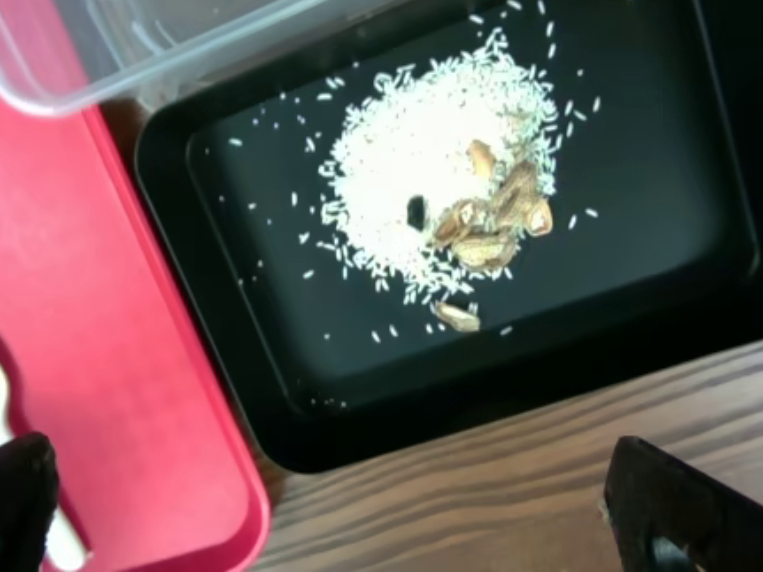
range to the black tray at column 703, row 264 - 28 centimeters
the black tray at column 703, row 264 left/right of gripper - Right
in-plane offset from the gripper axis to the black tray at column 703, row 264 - Right: 18 centimeters / down: 5 centimeters
